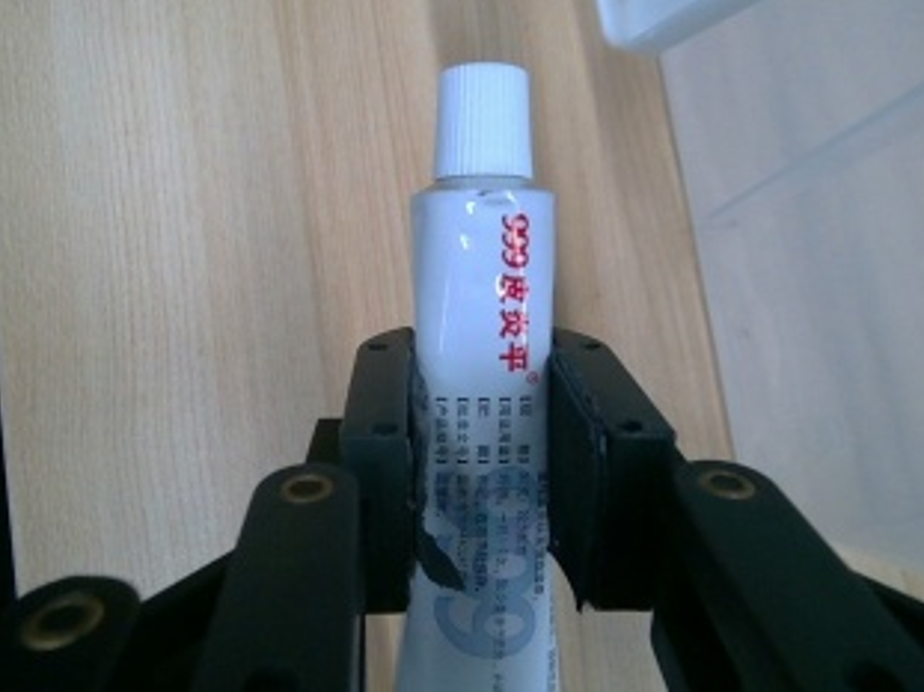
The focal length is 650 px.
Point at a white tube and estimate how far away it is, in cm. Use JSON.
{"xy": [476, 640], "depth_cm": 9.1}
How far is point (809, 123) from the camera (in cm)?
19.1
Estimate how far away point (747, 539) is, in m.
0.06
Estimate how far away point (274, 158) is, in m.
0.18
